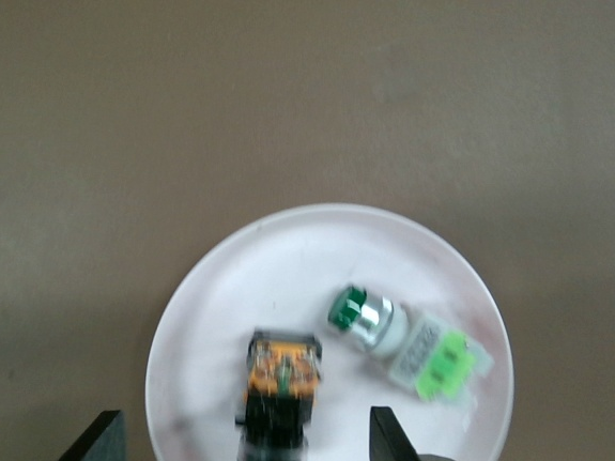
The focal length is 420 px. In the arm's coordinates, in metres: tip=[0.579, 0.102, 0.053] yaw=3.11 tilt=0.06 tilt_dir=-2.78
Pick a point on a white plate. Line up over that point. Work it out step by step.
White plate: pixel (276, 273)
Where the gripper would land: (250, 391)
Gap right in the picture ≈ 0.014 m
Gap up in the picture ≈ 0.052 m
Picture right, in the arm's axes = (cos(yaw), sin(yaw)) = (cos(3.11), sin(3.11)) = (-1.000, 0.032)
Picture up, in the arm's axes = (-sin(yaw), cos(yaw)) = (-0.032, -1.000)
Move = gap right * picture right + gap up * picture up = 0.014 * (-1.000, 0.032) + 0.052 * (-0.032, -1.000) = (-0.016, -0.052) m
New position = tip + move = (0.579, 0.102) + (-0.016, -0.052) = (0.563, 0.050) m
Length of the move = sqrt((-0.016)^2 + (-0.052)^2) = 0.054 m
Lined up already (within 0.02 m)? 0.054 >= 0.02, so no
